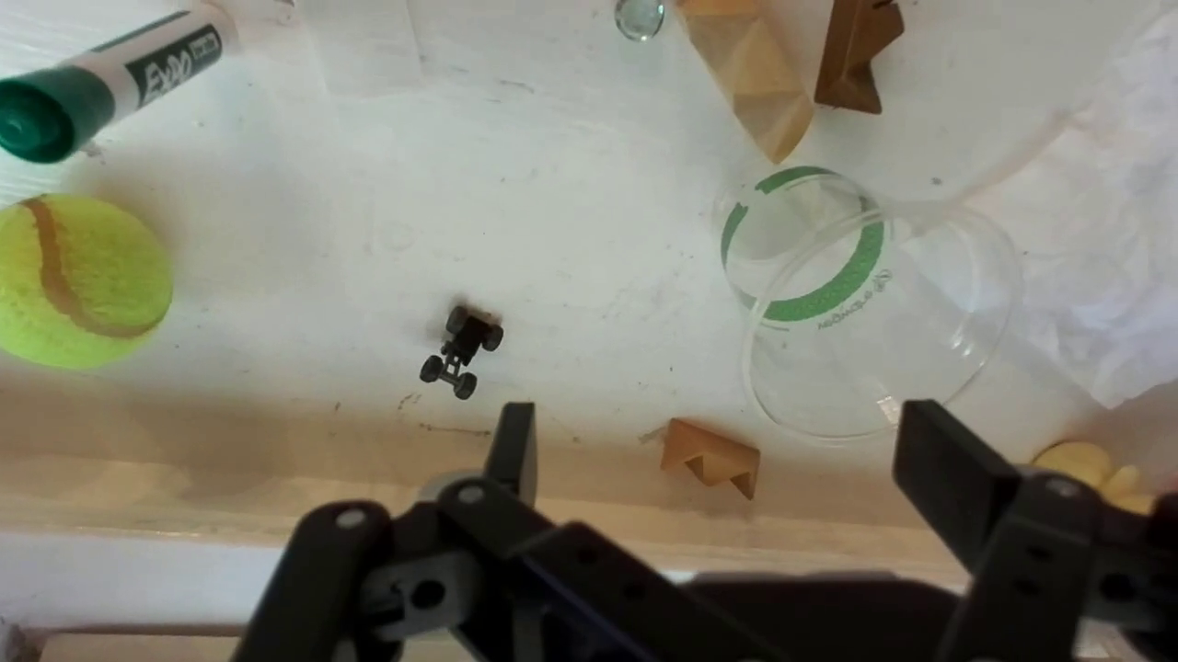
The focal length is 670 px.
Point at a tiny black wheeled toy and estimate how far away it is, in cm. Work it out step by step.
Location: (462, 349)
Edge pixels: (446, 383), (483, 311)
Apparent size = √((483 − 446)² + (383 − 311)²) = 81 px
Actual size ≈ 3.8 cm
Depth = focal length × actual size ÷ apparent size = 670 × 3.8 ÷ 81 = 31.4 cm
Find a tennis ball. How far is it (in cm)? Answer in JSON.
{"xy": [78, 285], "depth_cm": 22.8}
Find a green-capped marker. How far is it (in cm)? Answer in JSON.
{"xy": [111, 87], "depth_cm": 16.3}
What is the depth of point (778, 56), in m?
0.25
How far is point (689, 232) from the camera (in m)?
0.31
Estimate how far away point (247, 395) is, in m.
0.33
